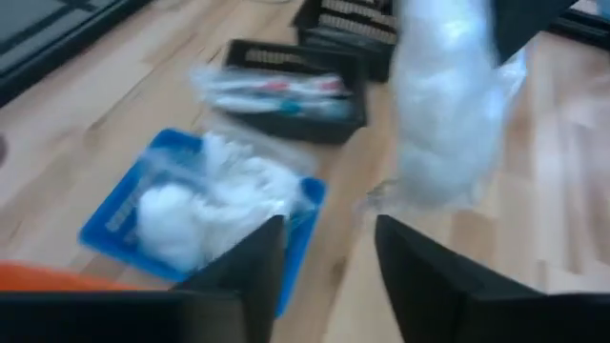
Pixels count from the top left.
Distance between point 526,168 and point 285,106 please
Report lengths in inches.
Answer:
I get 12.1 in.
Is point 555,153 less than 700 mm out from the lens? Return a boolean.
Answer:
True
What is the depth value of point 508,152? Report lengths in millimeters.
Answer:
Its depth is about 392 mm.
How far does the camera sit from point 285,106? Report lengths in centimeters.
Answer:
Point 285,106 sits about 33.5 cm away.
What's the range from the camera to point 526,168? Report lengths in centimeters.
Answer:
About 38.1 cm.
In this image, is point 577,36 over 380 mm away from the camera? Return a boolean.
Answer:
True
